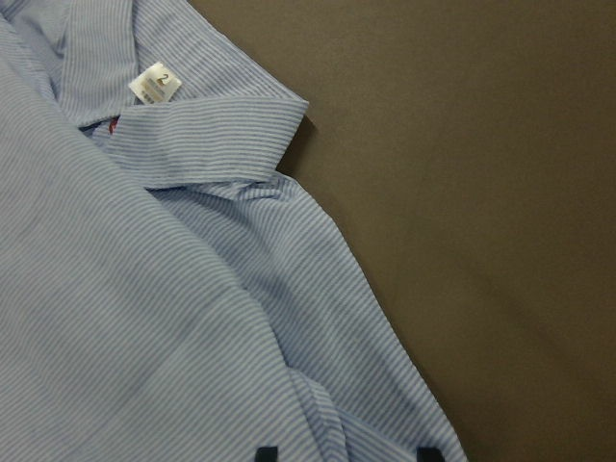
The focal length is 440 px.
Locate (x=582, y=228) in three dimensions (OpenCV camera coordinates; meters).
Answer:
(0.118, 0.000, 0.191)

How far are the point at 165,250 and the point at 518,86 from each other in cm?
18.2

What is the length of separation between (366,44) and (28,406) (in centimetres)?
25.1

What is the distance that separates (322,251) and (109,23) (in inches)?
7.52

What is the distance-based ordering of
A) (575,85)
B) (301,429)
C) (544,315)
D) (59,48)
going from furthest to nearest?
(59,48)
(575,85)
(544,315)
(301,429)

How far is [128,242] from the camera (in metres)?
0.20

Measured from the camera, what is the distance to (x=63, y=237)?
22.0cm

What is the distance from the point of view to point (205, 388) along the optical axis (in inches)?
7.13

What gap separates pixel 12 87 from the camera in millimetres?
257

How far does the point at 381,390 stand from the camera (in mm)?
191

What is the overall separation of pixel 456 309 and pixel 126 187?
0.536 ft

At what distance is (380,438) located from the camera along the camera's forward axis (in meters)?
0.18

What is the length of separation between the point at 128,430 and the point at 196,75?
0.18 meters

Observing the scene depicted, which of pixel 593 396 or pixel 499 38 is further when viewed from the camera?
pixel 499 38

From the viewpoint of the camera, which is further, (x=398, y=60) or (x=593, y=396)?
(x=398, y=60)

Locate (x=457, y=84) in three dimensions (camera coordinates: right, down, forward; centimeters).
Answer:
(7.3, -7.2, 22.0)

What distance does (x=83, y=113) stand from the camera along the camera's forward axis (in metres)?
0.26

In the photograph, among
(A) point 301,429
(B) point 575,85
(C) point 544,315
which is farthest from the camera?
(B) point 575,85

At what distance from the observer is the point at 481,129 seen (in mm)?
212

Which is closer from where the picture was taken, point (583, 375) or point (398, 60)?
point (583, 375)

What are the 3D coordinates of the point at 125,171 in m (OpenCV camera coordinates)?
(-0.100, -0.032, 0.243)

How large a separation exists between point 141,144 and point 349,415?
0.580 ft

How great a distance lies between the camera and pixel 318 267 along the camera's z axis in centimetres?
20.9
